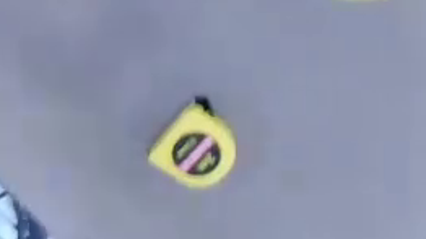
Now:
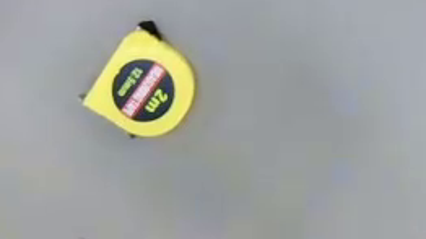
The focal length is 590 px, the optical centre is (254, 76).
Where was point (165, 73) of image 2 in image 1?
[214, 144]
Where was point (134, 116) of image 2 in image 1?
[187, 170]
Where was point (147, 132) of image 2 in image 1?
[195, 182]
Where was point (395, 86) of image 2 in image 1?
[388, 160]
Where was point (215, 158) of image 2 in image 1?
[245, 201]
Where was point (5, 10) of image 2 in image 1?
[83, 76]
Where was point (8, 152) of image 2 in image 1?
[80, 184]
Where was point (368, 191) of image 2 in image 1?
[358, 232]
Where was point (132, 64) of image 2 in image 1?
[190, 134]
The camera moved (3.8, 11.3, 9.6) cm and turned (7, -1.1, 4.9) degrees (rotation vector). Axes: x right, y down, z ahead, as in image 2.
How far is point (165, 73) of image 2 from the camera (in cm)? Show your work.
Match in image 1: (214, 144)
Lens distortion: small
Without the rotation = (214, 144) rotated by (-7, 1.1, -4.9) degrees = (234, 221)
Parallax in y = 221 - 73 = 148 px
Pixels from centre = 221 - 76 = 145 px
Depth = (focal length * move down - pixels from centre * move ahead) / parallax = (590 * 11.3 - 145 * 9.6) / 148 = (6667 - 1392) / 148 = 5275 / 148 = 35.6 cm
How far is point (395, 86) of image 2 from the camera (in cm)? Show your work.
Match in image 1: (388, 160)
Lens distortion: small
Without the rotation = (388, 160) rotated by (-7, 1.1, -4.9) degrees = (413, 223)
Parallax in y = 223 - 86 = 137 px
Pixels from centre = 223 - 76 = 147 px
Depth = (focal length * move down - pixels from centre * move ahead) / parallax = (590 * 11.3 - 147 * 9.6) / 137 = (6667 - 1411.2) / 137 = 5255.8 / 137 = 38.4 cm
